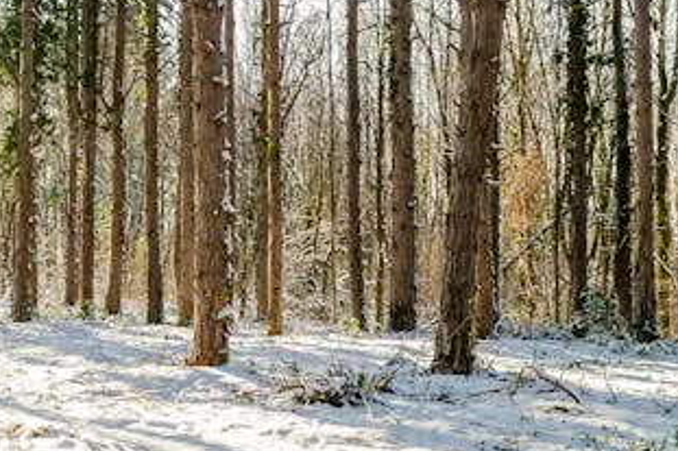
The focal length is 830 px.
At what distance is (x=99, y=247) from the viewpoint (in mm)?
39901

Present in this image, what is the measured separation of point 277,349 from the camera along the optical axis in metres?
11.4

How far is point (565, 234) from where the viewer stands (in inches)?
1037

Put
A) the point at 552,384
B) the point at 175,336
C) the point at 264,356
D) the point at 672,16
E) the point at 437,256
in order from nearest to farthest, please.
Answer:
the point at 552,384
the point at 264,356
the point at 175,336
the point at 672,16
the point at 437,256

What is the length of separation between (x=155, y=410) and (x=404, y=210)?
25.3 ft

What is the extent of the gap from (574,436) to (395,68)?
9.07 metres

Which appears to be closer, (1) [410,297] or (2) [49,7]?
(1) [410,297]

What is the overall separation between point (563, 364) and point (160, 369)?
16.1ft

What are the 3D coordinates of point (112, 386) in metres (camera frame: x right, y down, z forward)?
(-2.34, 1.67, 8.40)

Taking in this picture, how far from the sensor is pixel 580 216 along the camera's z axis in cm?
1658

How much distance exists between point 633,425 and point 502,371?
2605 millimetres

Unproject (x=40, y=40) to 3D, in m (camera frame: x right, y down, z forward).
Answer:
(-6.68, -4.15, 17.73)

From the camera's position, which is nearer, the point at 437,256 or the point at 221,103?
the point at 221,103

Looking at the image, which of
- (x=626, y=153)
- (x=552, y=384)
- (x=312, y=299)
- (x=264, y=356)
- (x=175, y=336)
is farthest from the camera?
(x=312, y=299)

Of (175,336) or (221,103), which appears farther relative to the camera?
(175,336)

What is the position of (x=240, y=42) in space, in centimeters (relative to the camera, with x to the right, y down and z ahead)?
(-389, -723, 3228)

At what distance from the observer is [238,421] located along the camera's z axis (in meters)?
6.87

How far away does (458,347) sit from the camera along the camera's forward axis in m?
8.83

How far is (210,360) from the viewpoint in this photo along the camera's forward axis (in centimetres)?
936

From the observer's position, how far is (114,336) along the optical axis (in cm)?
1268

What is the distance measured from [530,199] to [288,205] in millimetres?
18091

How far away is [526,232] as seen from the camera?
20240 millimetres

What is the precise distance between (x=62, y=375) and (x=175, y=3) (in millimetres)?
12448
